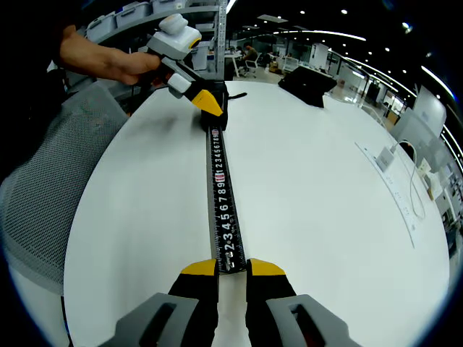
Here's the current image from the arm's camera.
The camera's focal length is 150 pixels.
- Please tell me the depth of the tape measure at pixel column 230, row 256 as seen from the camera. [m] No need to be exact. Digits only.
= 0.11
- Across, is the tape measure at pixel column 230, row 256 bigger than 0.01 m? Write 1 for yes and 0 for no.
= 1
